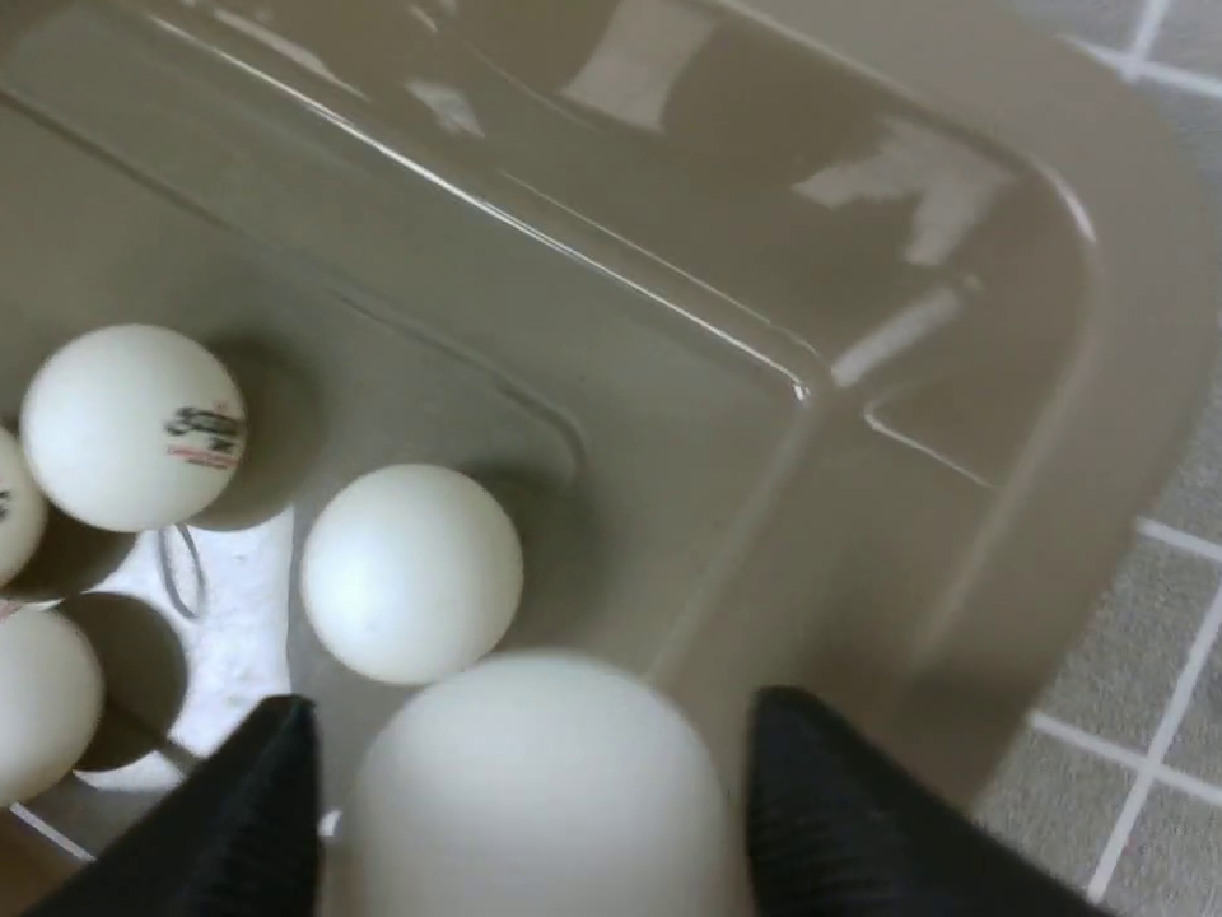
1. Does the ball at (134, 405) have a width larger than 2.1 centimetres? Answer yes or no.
Yes.
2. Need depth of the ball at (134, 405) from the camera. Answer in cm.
21.0 centimetres.
